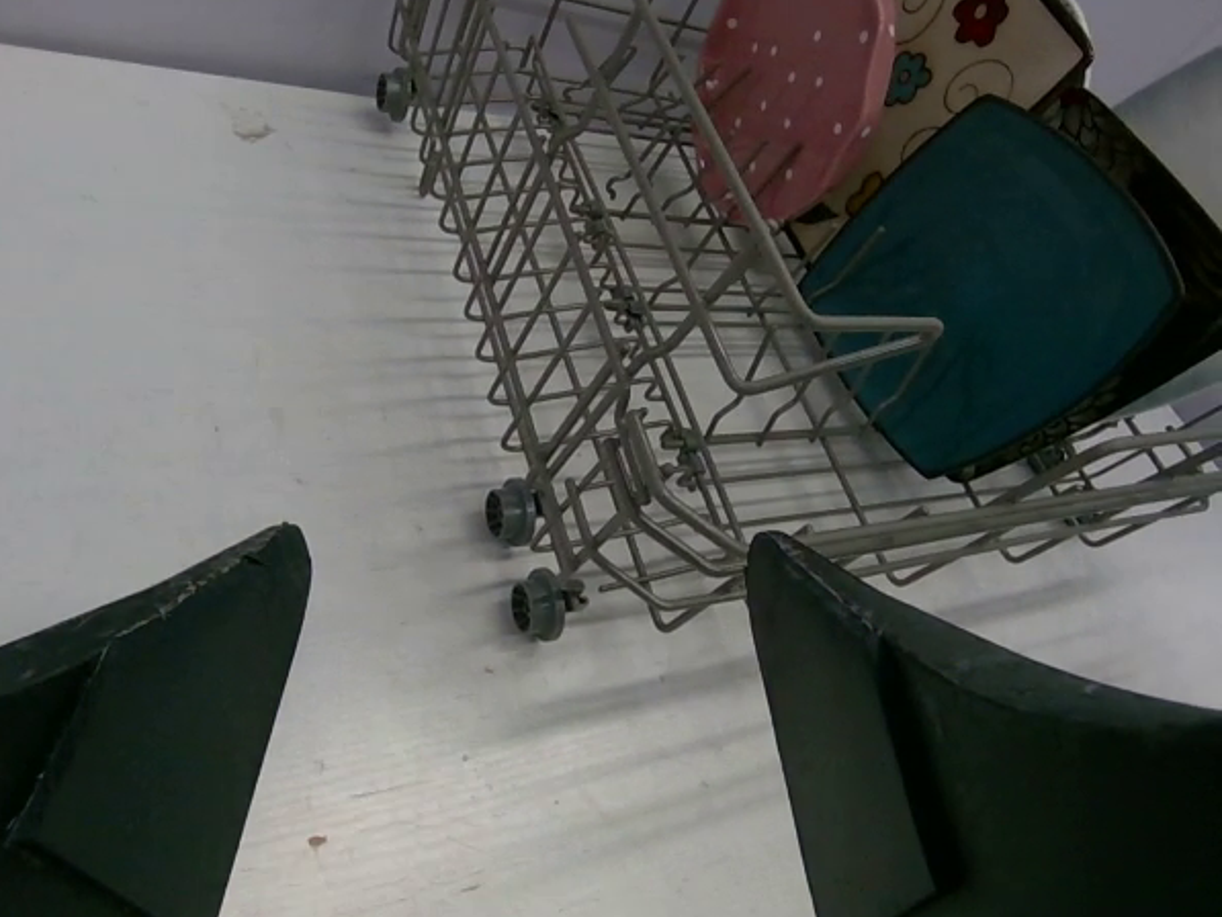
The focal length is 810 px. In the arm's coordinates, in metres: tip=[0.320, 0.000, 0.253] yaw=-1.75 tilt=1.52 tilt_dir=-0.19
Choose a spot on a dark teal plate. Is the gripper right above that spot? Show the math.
Dark teal plate: at (1010, 242)
Going straight down, the gripper lands at: (332, 817)
Error right in the image ~ 0.309 m
Error up in the image ~ 0.300 m
Image right, in the arm's axes = (cos(yaw), sin(yaw)) = (cos(-1.75), sin(-1.75)) = (-0.178, -0.984)
Image up, in the arm's axes = (-sin(yaw), cos(yaw)) = (0.984, -0.178)
Move = error right * image right + error up * image up = 0.309 * (-0.178, -0.984) + 0.300 * (0.984, -0.178) = (0.240, -0.357) m
Goal = tip + move = (0.320, 0.000) + (0.240, -0.357) = (0.560, -0.357) m
Length of the move = sqrt(0.240**2 + (-0.357)**2) = 0.430 m
Lined up (within 0.02 m)? 0.430 >= 0.02, so no
